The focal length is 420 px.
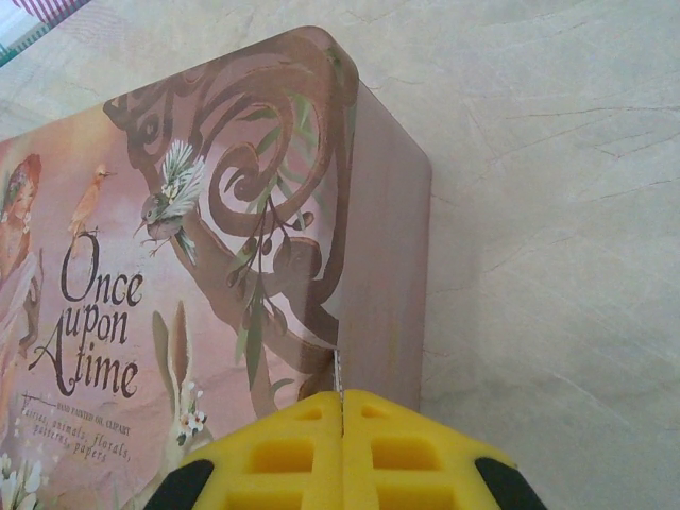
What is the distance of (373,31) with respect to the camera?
0.212m

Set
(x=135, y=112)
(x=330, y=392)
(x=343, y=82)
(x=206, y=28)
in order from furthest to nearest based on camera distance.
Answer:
(x=206, y=28)
(x=135, y=112)
(x=343, y=82)
(x=330, y=392)

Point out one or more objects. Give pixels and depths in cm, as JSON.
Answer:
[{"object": "key", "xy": [338, 370], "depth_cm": 10.2}]

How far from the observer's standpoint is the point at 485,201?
0.167m

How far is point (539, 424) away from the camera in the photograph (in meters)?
0.143

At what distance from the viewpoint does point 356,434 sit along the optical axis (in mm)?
71

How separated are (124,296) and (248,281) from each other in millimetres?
50

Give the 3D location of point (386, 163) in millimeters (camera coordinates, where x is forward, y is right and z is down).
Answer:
(133, 16, -30)

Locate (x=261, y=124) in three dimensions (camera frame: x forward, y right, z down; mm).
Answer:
(114, -20, -36)

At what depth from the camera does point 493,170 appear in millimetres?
167

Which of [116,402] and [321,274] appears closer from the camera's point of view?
[321,274]

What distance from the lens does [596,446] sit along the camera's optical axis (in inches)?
5.25

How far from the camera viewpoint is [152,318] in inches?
4.76

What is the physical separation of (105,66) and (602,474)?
43.7cm

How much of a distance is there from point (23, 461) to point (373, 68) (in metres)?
0.217

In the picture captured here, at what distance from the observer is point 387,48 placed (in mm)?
205

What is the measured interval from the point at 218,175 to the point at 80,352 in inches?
2.99

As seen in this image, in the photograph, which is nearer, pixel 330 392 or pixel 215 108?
pixel 330 392
